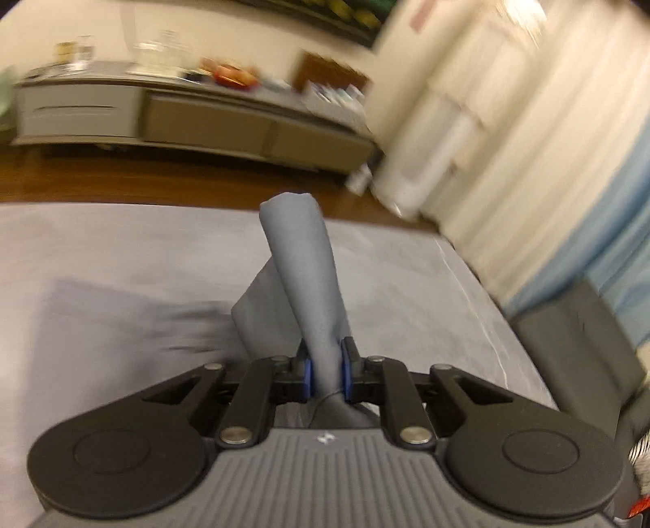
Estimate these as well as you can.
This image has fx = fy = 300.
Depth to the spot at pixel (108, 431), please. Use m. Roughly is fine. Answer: 0.05 metres
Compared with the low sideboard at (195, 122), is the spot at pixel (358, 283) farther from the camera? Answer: Nope
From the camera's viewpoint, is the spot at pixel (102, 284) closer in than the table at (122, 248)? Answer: Yep
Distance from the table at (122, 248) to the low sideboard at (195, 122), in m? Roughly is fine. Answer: 0.99 metres
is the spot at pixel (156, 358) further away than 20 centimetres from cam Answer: Yep
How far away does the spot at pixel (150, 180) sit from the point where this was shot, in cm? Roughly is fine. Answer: 112 centimetres
